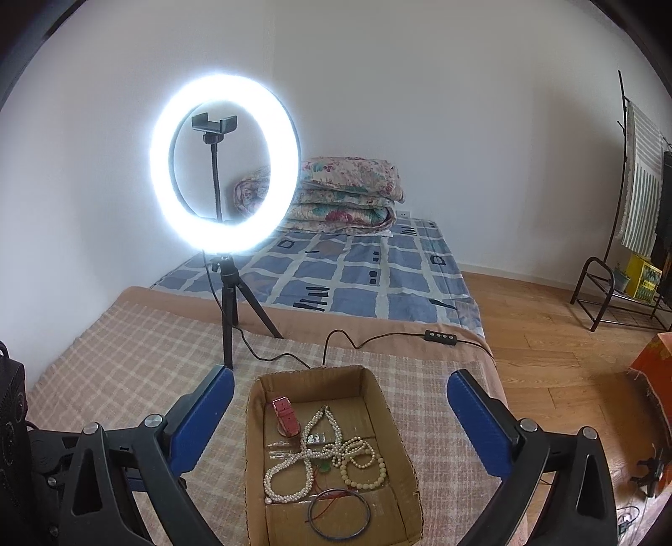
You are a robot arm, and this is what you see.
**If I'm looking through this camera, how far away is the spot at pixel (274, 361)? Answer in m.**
0.438 m

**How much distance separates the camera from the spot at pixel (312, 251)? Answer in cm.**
92.1 cm

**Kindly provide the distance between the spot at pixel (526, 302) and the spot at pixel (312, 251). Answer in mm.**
1263 mm

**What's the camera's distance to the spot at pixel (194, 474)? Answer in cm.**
24.1 cm

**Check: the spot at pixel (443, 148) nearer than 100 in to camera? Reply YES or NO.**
YES

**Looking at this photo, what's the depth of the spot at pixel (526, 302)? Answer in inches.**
48.4 in

